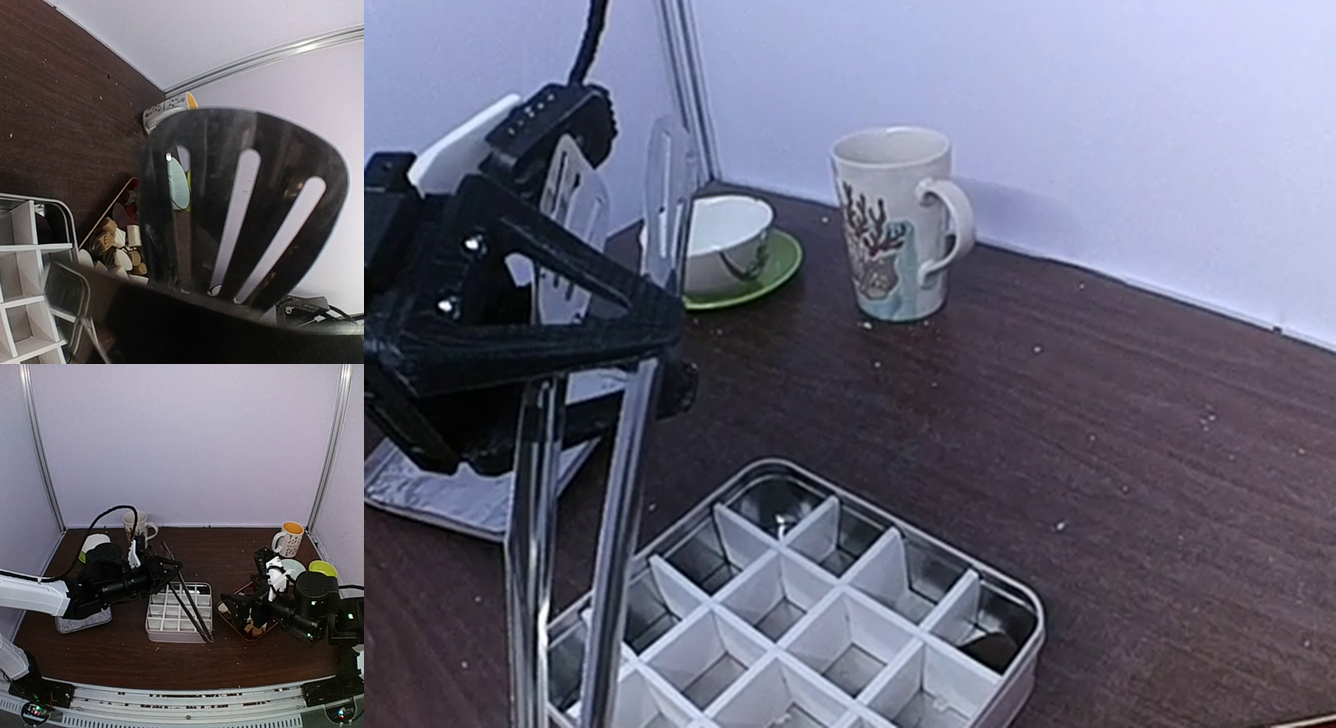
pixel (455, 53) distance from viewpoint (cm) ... 64
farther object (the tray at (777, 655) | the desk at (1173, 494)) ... desk
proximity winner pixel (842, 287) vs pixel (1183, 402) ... pixel (1183, 402)
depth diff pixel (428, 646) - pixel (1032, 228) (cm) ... -33
